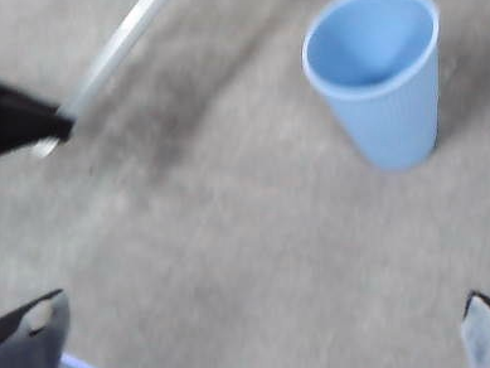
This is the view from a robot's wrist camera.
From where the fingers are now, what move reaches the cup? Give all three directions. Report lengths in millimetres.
right by 71 millimetres / up by 20 millimetres / forward by 290 millimetres

